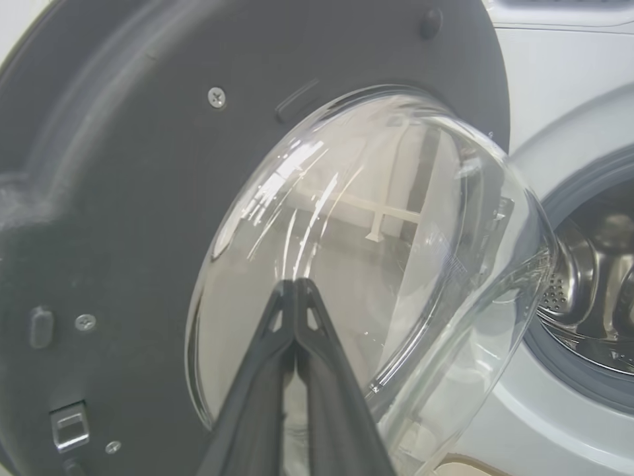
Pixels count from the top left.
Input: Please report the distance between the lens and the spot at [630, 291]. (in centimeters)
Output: Approximately 59.0 cm.
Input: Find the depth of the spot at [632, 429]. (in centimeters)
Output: Approximately 40.0 cm.
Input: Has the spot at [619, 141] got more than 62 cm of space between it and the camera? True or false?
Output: False.
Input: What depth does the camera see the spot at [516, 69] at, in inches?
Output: Approximately 14.0 in.
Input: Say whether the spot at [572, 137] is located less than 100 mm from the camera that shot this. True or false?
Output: False.
